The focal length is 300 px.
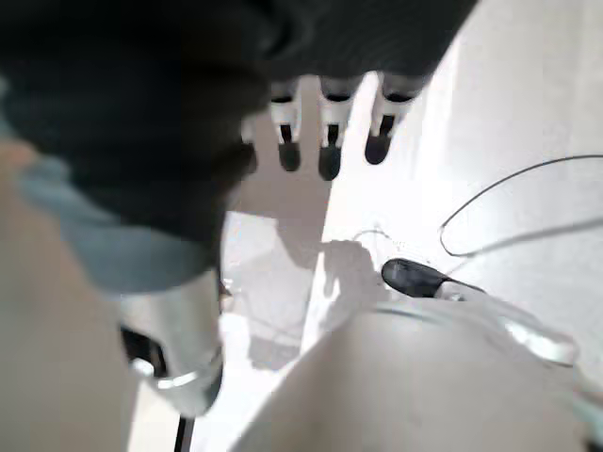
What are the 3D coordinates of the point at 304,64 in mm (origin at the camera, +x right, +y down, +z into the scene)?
(4, -38, 64)

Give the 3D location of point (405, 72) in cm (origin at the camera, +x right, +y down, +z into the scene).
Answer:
(3.1, -4.4, 7.8)

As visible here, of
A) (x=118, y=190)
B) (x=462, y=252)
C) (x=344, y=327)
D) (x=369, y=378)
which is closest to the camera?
(x=118, y=190)

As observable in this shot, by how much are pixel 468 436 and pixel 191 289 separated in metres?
0.101

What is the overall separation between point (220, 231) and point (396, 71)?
0.061m

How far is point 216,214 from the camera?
66 mm

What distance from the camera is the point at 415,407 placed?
0.099 metres

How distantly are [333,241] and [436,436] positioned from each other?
50.0cm

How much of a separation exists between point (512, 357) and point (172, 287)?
0.167 meters

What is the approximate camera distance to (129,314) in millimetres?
70

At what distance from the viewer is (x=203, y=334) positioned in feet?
0.266

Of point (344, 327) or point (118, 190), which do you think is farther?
point (344, 327)

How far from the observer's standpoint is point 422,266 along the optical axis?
517 mm

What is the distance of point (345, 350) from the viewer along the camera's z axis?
4.86 inches

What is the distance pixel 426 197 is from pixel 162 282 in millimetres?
581

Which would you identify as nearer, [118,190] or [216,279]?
[118,190]

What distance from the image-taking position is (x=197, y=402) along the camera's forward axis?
0.305 ft

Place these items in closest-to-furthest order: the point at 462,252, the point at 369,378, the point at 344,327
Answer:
the point at 369,378
the point at 344,327
the point at 462,252

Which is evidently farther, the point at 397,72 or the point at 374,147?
the point at 374,147

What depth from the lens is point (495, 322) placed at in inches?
7.96

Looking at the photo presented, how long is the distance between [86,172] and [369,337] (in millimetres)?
118

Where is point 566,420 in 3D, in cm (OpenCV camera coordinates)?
(11.0, 7.1, 11.5)

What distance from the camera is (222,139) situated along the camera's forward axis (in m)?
0.057
